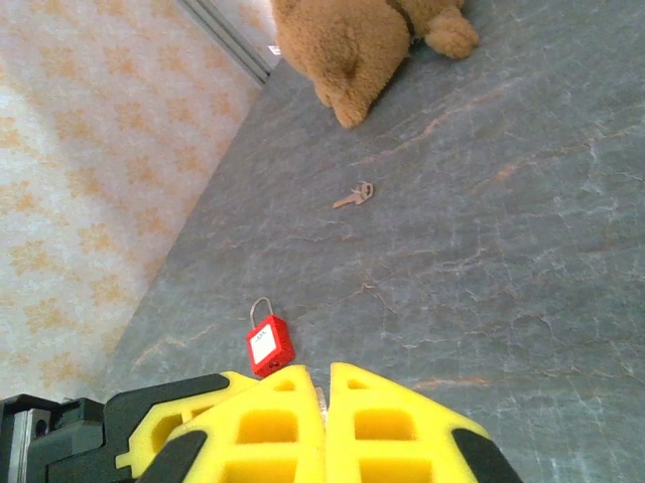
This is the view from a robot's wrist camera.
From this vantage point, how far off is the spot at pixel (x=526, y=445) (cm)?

Close to 21.9 cm.

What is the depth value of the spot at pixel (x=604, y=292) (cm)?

It's about 23.3 cm away.

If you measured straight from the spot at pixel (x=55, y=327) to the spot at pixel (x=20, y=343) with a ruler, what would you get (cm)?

Just about 4.8 cm.

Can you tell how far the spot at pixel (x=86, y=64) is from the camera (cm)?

Estimated at 64.3 cm.

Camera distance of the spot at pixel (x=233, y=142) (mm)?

The camera is 740 mm from the spot at pixel (x=233, y=142).

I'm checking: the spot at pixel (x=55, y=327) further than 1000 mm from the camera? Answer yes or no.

no

